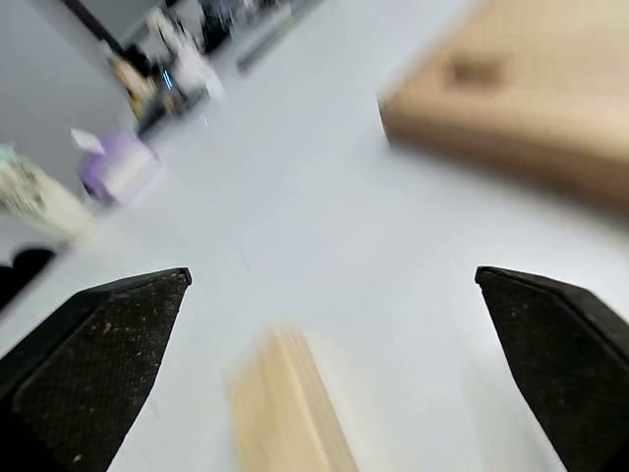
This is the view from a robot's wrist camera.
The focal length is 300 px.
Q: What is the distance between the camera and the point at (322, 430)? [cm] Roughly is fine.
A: Roughly 10 cm from the viewpoint.
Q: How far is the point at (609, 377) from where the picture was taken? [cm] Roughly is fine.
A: The point at (609, 377) sits about 5 cm away.
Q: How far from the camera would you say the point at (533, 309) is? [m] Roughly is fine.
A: Around 0.07 m.
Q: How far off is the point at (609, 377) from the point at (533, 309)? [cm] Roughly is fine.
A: Straight line: 2 cm.
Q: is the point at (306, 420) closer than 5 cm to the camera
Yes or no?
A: No
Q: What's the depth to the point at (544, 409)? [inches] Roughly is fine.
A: Looks like 3 in.
